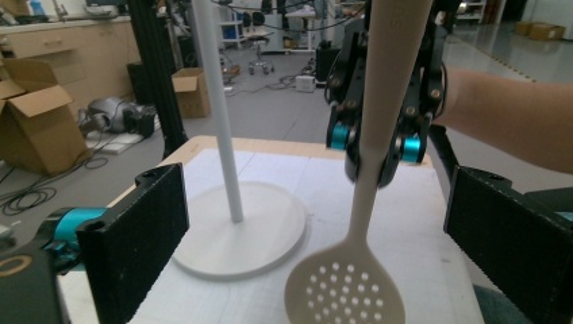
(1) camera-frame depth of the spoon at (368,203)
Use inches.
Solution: About 7.6 inches
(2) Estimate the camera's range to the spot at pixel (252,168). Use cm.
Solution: About 60.5 centimeters
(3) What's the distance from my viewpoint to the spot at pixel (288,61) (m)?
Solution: About 4.581 meters
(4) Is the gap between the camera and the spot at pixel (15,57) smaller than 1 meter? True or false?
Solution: False
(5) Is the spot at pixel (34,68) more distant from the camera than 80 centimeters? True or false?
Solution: True
